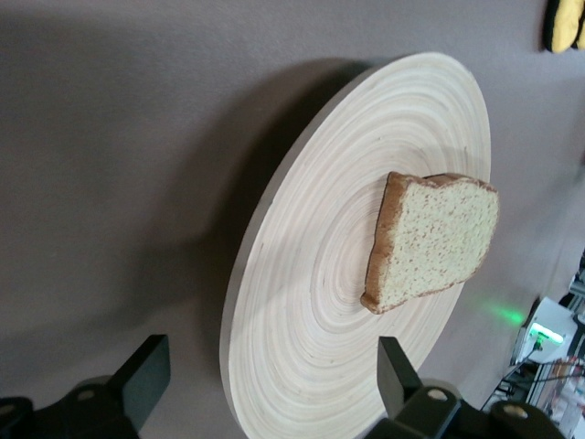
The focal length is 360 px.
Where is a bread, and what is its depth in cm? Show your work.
Location: (437, 219)
Edges: (421, 296), (447, 174)
Size in the image = √((447 − 421)² + (296 − 174)²) = 125 px
True size ≈ 11.2 cm
Distance from the camera = focal length × true size ÷ size in the image = 360 × 11.2 ÷ 125 = 32.3 cm
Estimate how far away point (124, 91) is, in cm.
14.6
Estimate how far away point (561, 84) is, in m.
0.560
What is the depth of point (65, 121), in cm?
13.5
